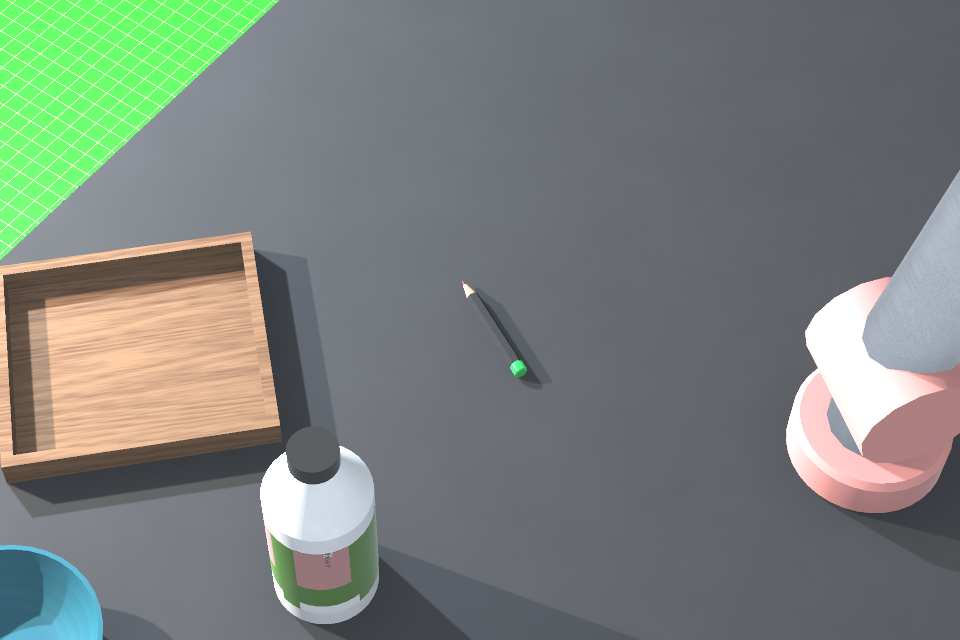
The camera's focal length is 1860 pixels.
Seen from the camera, which is farther off, the tray at column 133, row 358 or the bottle at column 321, row 528?
That's the tray.

Need depth of the pencil at column 495, row 332 from the camera.
Approximately 125.8 centimeters.

What distance is the spot at column 809, row 413 from the camera at?
Roughly 119.4 centimeters.

Of the spot at column 940, row 399 and the spot at column 26, row 223, which is a longer way from the camera?
That would be the spot at column 26, row 223.

What distance is there between the bottle at column 321, row 528 and the tray at column 133, row 358?
About 25.9 centimeters, straight-line.

What is the distance between the camera and the spot at column 811, row 639?
Looks like 114.2 centimeters.

